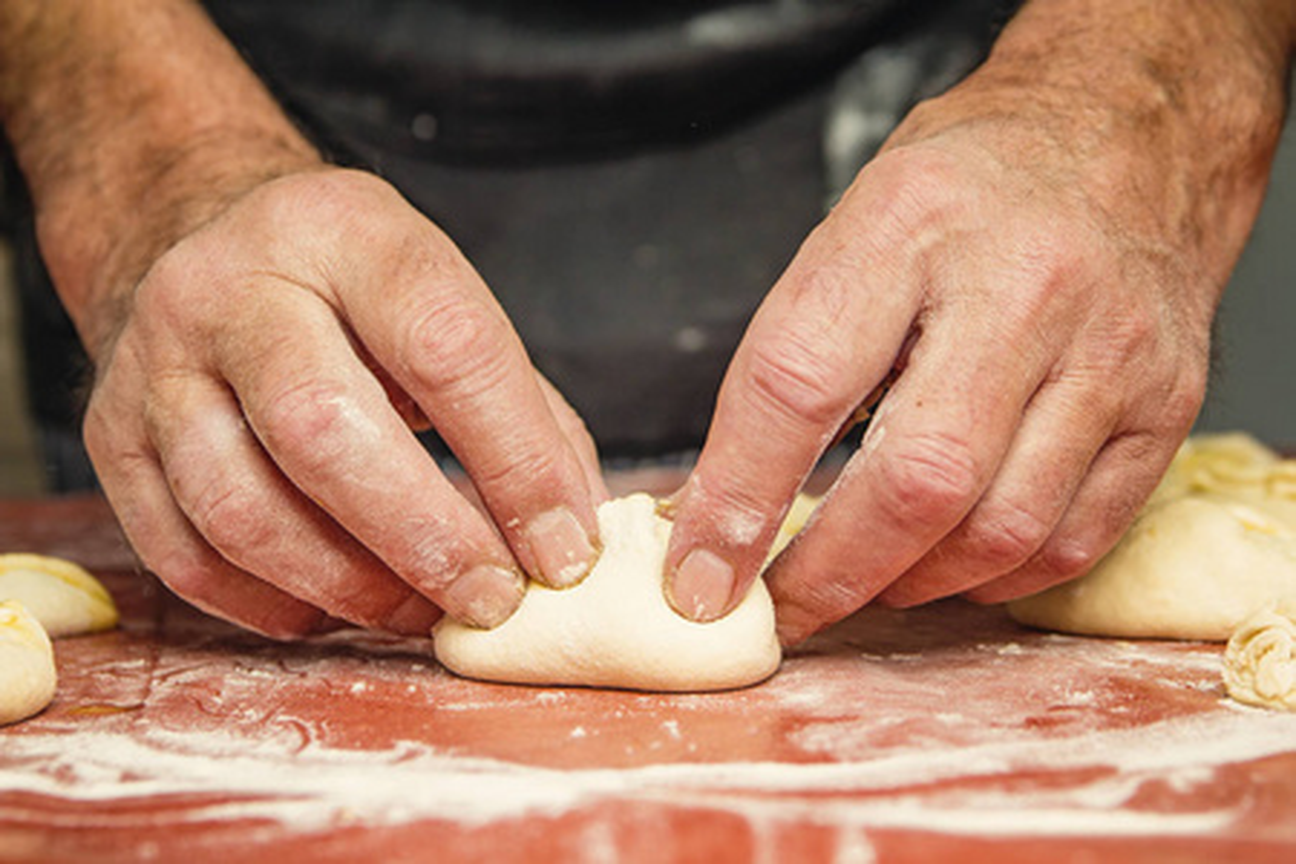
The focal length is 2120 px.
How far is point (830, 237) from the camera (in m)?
0.443
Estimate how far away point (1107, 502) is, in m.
0.479
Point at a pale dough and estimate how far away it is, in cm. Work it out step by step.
Location: (620, 626)
Endpoints: (436, 632), (773, 617)
Size in pixels = sqrt((773 - 436)^2 + (632 - 617)^2) = 337 px
Real size: about 7.3 cm
Depth = focal length * real size / size in pixels = 2120 * 7.3 / 337 = 45.9 cm
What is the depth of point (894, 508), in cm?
44.2
